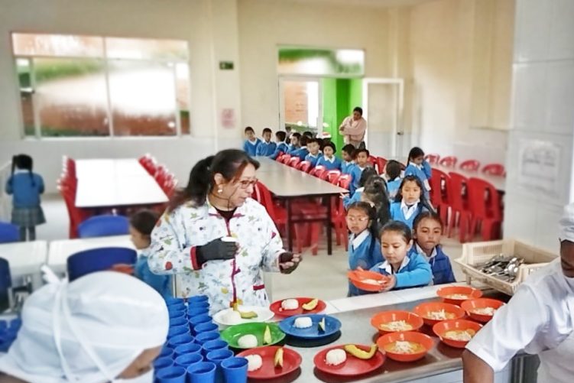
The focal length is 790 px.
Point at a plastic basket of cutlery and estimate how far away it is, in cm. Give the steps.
Location: (501, 263)
Endpoints: (455, 261), (556, 257)
Size in the image = sqrt((556 - 455)^2 + (261 - 257)^2) = 101 px
Physical size: about 48.1 cm
Distance from the camera = focal length * physical size / size in the image = 790 * 48.1 / 101 = 376.2 cm
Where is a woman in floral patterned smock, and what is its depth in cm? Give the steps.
Location: (209, 231)
Endpoints: (211, 156), (227, 306)
Size in the image = sqrt((227 - 211)^2 + (306 - 156)^2) = 151 px
Physical size: about 56.1 cm
Distance from the camera = focal length * physical size / size in the image = 790 * 56.1 / 151 = 293.5 cm
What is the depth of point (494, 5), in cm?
379.2
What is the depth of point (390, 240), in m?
3.398
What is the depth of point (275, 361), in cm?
274.0
